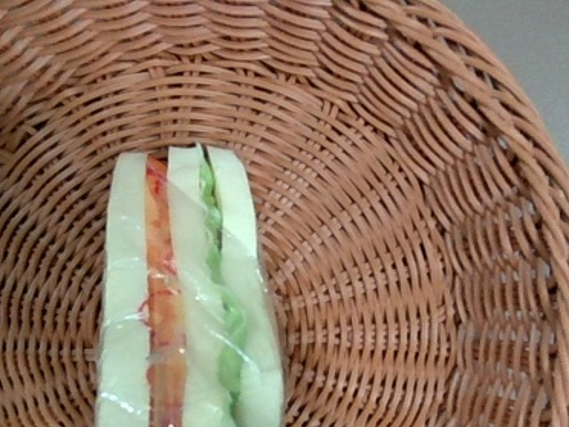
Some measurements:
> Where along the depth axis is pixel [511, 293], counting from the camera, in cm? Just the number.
21.7
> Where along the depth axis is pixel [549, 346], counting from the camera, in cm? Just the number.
20.4
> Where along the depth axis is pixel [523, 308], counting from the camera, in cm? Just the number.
21.3
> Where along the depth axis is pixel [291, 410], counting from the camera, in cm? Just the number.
24.0
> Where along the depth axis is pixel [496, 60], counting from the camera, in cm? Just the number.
19.8
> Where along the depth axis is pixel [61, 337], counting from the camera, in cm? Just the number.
24.1
